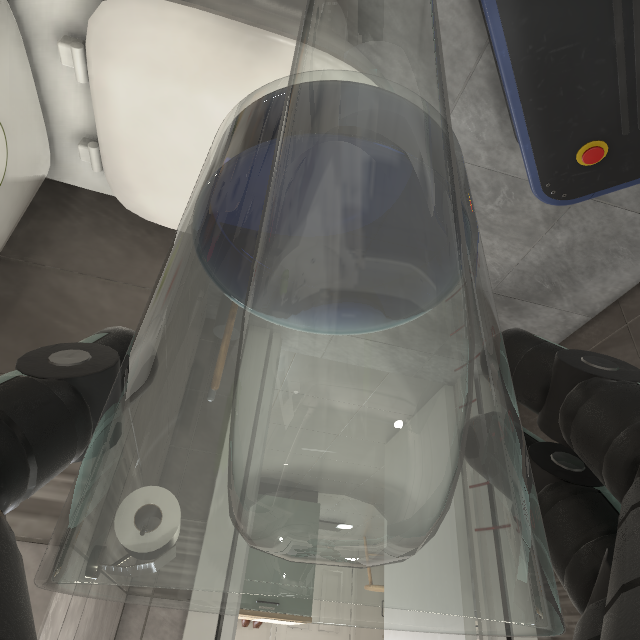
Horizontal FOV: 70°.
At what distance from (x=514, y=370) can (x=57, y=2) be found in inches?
27.16

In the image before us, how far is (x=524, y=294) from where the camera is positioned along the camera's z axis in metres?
1.472

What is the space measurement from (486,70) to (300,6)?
417mm

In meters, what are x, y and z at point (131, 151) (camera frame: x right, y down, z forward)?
(-0.275, -0.246, 0.670)

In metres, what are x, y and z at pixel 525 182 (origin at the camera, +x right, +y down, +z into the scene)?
(0.507, -0.340, 1.135)

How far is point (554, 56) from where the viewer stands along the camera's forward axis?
0.660 meters

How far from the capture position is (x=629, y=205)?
45.80 inches

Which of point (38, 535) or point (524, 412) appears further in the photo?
point (524, 412)

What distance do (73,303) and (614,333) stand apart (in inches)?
58.66

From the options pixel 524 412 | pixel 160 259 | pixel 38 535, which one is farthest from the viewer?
pixel 524 412

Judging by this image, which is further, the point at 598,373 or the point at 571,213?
the point at 571,213

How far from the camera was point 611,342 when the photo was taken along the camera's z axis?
1.437 metres

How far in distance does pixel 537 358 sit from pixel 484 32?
964 millimetres

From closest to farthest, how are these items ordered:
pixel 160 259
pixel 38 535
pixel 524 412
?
pixel 38 535, pixel 160 259, pixel 524 412

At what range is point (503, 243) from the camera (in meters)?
1.303

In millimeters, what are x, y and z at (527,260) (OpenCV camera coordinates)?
(609, -175, 1349)

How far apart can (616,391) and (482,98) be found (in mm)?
1036

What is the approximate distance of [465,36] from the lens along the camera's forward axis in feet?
2.896

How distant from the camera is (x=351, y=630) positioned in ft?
15.889

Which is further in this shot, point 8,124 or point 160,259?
point 160,259

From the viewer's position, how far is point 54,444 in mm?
101

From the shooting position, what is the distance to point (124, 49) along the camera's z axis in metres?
0.554

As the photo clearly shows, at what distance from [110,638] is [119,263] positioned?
35.62 inches
